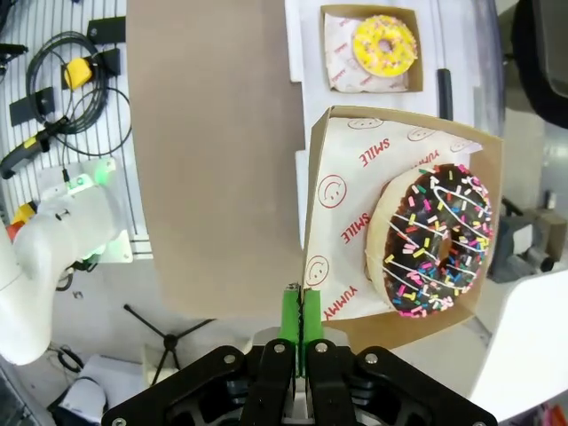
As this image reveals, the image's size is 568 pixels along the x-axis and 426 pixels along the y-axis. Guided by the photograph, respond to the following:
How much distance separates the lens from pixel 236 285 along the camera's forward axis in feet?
1.798

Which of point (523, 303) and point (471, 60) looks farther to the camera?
point (523, 303)

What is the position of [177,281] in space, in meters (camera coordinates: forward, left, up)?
(0.545, 0.189, -0.109)

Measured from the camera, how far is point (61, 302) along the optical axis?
5.236 ft

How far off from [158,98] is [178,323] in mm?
1445

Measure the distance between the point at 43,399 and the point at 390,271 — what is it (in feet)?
10.529

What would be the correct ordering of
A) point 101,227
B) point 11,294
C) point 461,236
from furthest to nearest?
point 101,227, point 11,294, point 461,236

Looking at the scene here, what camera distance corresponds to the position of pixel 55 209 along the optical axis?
18.74 inches

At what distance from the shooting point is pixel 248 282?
21.52 inches

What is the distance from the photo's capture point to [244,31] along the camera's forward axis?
41.4 centimetres

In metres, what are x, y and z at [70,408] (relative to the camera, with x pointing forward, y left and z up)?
(1.277, 1.189, -1.047)

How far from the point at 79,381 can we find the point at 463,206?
81.72 inches

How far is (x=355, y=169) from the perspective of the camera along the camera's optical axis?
170mm

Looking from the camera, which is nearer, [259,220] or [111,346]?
[259,220]

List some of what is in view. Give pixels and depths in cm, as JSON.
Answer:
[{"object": "card box", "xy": [355, 222], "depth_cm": 17.5}, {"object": "chocolate sprinkled donut", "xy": [432, 240], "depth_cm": 15.3}]

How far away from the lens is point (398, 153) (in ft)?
0.573

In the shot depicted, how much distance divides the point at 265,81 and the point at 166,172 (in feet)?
0.682

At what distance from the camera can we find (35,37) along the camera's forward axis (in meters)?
0.504
